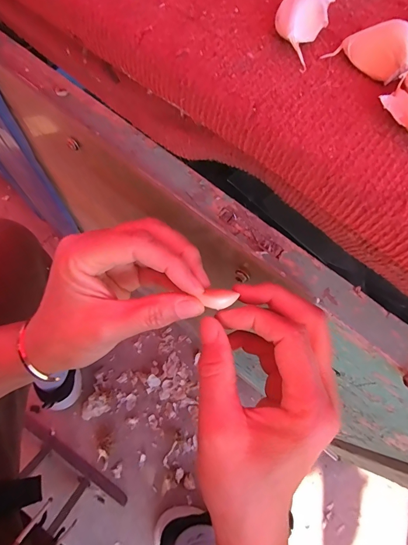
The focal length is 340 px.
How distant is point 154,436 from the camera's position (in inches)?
30.55

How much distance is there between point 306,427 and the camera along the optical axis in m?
0.177

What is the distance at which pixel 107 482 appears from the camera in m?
0.740

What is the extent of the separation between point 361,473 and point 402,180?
0.839 m

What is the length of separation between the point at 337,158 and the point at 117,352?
30.07 inches

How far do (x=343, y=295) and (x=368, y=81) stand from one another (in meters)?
0.138

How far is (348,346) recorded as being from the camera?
0.855 ft

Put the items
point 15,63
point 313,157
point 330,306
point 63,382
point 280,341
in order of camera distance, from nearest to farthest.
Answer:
1. point 313,157
2. point 280,341
3. point 330,306
4. point 15,63
5. point 63,382

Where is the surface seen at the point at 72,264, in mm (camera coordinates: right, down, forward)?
(-80, -5, 208)

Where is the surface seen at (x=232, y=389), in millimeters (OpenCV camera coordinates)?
(16, 66, 200)

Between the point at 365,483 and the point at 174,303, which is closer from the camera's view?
the point at 174,303

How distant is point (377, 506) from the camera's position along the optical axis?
2.531 ft

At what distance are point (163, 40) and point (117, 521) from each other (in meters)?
0.849

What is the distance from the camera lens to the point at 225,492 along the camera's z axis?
189mm

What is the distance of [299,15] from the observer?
153 millimetres

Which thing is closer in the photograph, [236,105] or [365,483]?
[236,105]

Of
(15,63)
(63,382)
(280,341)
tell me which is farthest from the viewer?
(63,382)

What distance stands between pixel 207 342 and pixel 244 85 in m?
0.141

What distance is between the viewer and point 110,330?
0.214 meters

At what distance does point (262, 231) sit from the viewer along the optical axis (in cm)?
25.6

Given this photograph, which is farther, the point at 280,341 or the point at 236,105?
the point at 280,341

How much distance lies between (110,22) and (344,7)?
0.125 m

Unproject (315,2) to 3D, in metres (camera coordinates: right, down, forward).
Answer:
(0.053, -0.128, 0.156)
